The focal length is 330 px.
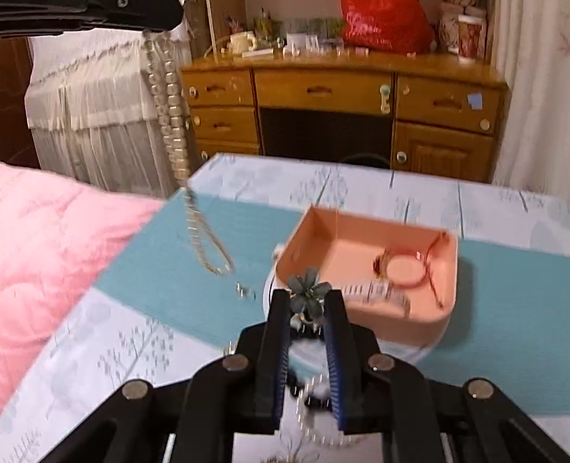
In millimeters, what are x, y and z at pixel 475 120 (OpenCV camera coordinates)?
(579, -336, 837)

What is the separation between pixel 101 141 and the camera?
4.752 feet

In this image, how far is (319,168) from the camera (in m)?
0.55

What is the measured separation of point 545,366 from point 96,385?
458mm

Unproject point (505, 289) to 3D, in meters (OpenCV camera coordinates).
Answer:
(0.250, 0.071, 0.309)

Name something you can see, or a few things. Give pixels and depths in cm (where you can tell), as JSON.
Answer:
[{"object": "red cord bracelet", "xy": [404, 268]}, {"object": "tablecloth", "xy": [519, 327], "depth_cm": 26.9}, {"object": "pink tray", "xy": [444, 289]}]

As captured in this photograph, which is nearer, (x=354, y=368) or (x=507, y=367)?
(x=354, y=368)

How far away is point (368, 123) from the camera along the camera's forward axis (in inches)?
40.66

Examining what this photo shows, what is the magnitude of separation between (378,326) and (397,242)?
0.407ft

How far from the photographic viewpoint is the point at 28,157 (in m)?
1.99

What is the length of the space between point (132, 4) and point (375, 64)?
929mm

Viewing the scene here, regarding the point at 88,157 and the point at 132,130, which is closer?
the point at 132,130

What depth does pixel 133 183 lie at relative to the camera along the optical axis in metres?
1.57

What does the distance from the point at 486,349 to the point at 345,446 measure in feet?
0.54

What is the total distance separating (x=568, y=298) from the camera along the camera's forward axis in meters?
0.28

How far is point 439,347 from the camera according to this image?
0.906ft

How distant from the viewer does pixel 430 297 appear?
31.9 cm

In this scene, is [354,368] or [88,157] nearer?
[354,368]
